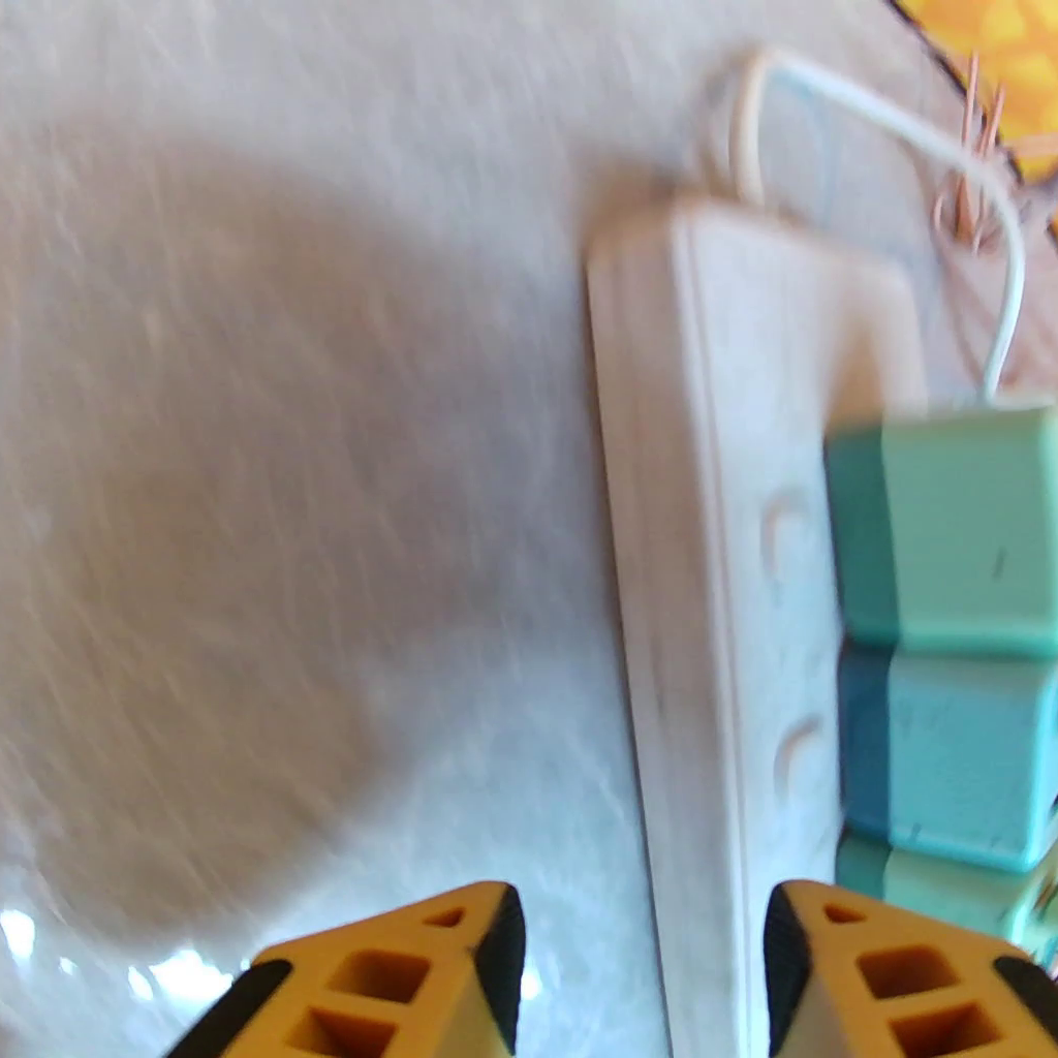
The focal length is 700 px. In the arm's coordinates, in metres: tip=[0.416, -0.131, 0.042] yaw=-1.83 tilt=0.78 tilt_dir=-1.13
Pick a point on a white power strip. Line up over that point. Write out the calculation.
White power strip: pixel (744, 332)
Where the gripper would land: (479, 807)
Gap right in the picture ≈ 0.031 m
Gap up in the picture ≈ 0.083 m
Picture right, in the arm's axes = (cos(yaw), sin(yaw)) = (cos(-1.83), sin(-1.83)) = (-0.256, -0.967)
Picture up, in the arm's axes = (-sin(yaw), cos(yaw)) = (0.967, -0.256)
Move = gap right × picture right + gap up × picture up = 0.031 × (-0.256, -0.967) + 0.083 × (0.967, -0.256) = (0.072, -0.051) m
New position = tip + move = (0.416, -0.131) + (0.072, -0.051) = (0.488, -0.182) m
Length of the move = √(0.072² + (-0.051)²) = 0.088 m
Lined up before the move (within 0.02 m)? 0.088 ≥ 0.02, so no
